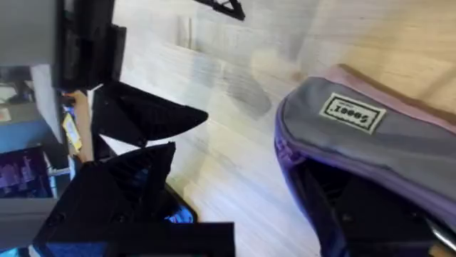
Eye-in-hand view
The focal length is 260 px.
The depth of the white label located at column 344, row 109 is 18.8 cm.
